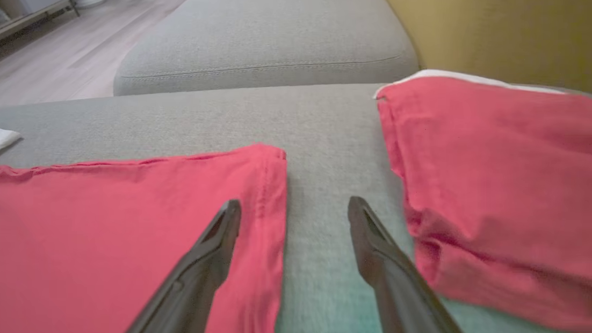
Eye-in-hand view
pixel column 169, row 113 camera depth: 26.3 cm.
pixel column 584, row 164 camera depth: 12.2 cm.
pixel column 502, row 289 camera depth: 10.9 cm.
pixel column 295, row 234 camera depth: 14.6 cm.
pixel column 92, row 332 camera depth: 11.4 cm.
